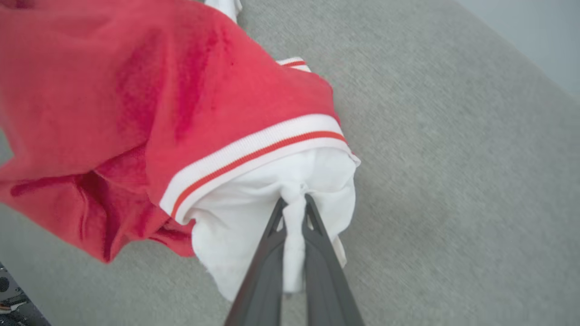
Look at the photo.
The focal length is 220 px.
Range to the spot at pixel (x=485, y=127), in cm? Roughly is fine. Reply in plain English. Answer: The z-distance from the camera to the spot at pixel (x=485, y=127) is 19 centimeters.
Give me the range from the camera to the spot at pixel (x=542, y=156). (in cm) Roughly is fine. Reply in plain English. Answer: The distance between the lens and the spot at pixel (x=542, y=156) is 19 centimeters.
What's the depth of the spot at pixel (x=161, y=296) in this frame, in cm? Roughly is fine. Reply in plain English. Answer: From the lens, the spot at pixel (x=161, y=296) is about 16 centimeters away.
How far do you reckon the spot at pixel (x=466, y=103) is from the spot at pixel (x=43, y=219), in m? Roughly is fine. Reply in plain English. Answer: Straight-line distance, the spot at pixel (x=466, y=103) to the spot at pixel (x=43, y=219): 0.31 meters.
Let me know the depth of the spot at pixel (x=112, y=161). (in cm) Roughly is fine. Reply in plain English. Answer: From where the picture was taken, the spot at pixel (x=112, y=161) is about 13 centimeters away.
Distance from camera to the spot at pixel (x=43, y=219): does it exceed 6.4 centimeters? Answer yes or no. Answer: yes
